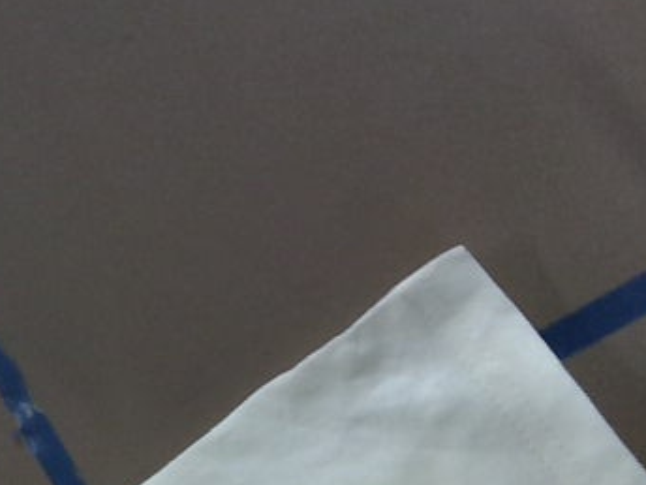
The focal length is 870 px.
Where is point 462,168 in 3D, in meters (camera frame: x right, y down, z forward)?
(0.038, -0.020, 0.238)

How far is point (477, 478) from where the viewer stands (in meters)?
0.23

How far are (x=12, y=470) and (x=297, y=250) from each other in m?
0.11

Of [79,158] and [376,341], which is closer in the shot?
[376,341]

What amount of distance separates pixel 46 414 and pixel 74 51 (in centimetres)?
11.0

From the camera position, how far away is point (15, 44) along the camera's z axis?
0.862 feet

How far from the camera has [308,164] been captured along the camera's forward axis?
0.807 feet

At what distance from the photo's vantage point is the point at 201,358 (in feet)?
0.83

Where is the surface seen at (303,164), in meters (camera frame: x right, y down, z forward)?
(-0.006, -0.022, 0.246)

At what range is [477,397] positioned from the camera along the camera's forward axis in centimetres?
23.2

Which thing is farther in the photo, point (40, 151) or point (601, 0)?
point (40, 151)

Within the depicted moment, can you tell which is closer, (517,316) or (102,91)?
(517,316)

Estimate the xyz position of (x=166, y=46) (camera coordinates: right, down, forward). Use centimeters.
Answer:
(-4.6, -5.8, 25.3)

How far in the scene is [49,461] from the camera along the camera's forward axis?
0.866ft

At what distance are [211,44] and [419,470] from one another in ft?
0.44

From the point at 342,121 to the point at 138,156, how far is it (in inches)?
2.45

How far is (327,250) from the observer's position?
0.806 feet

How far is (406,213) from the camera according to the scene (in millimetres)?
241

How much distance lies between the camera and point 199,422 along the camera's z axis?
25.4 centimetres

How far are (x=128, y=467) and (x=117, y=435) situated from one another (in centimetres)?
1.0
